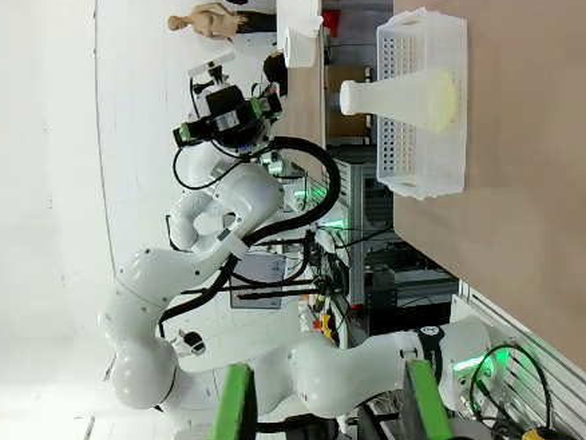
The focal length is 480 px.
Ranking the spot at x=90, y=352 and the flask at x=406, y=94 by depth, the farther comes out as the spot at x=90, y=352.
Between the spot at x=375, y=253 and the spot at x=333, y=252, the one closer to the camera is the spot at x=333, y=252.
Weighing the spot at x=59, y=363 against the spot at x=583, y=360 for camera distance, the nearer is the spot at x=583, y=360.
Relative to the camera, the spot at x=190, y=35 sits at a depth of 4.30m.
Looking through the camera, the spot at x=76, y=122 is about 4.17m away.
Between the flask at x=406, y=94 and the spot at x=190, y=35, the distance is 4.10m.
